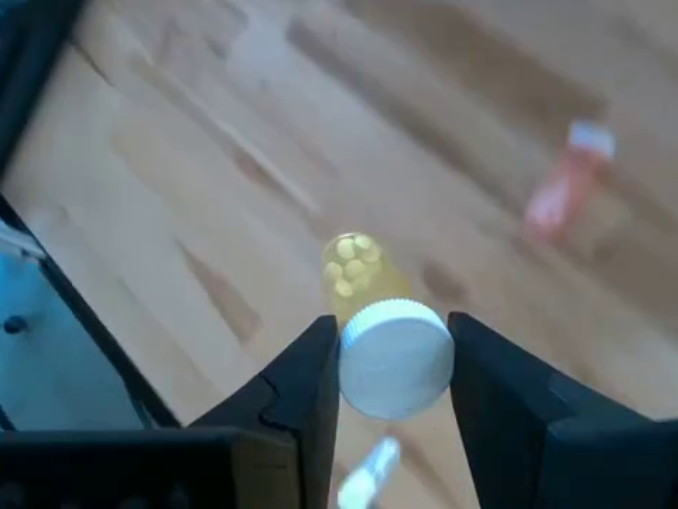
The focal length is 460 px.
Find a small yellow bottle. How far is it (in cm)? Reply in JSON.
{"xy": [394, 334], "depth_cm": 9.3}
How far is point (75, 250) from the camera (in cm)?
45.8
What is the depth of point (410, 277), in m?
0.323
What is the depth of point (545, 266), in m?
0.289
